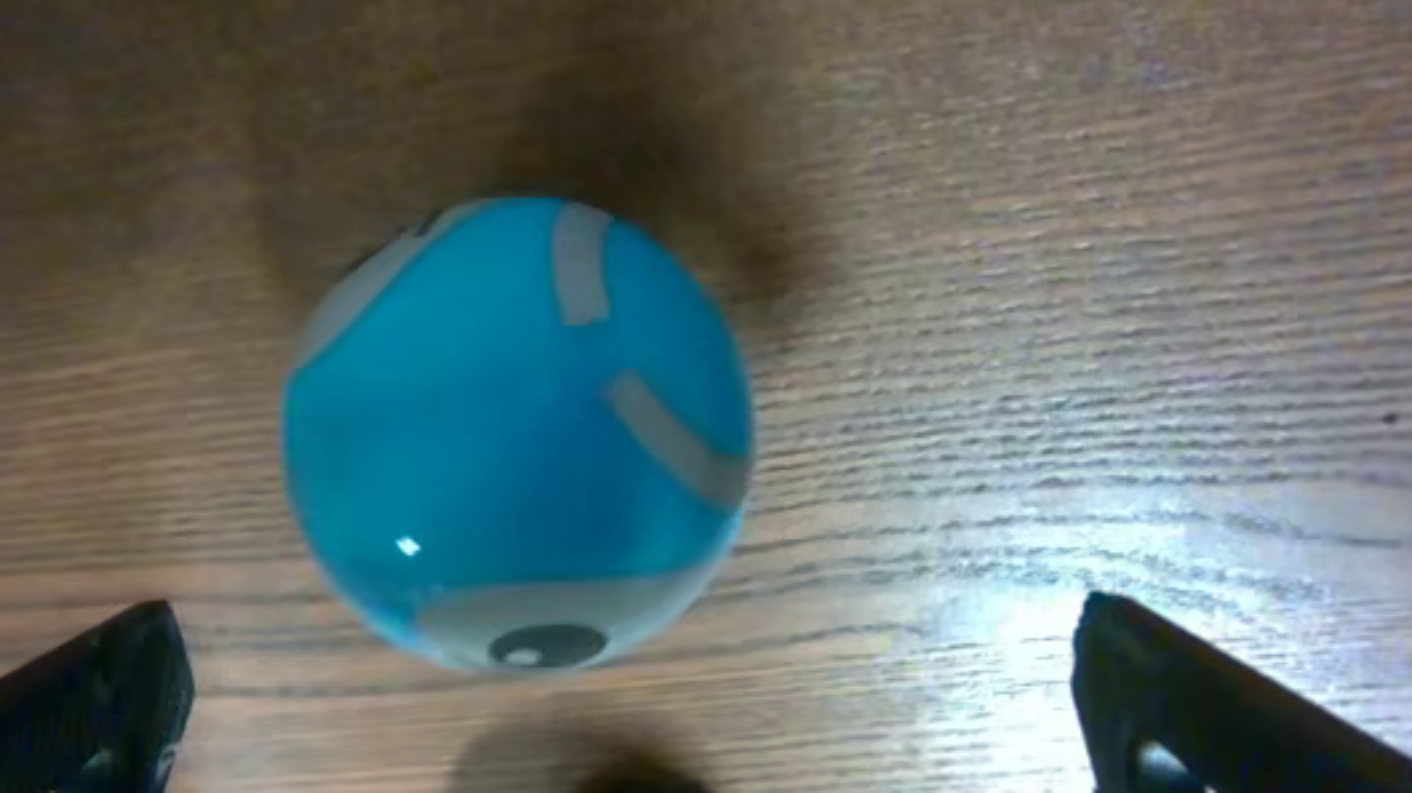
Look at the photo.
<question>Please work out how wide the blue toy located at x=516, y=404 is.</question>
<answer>0.053 meters</answer>
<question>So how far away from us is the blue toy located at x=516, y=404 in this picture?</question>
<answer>0.089 meters</answer>
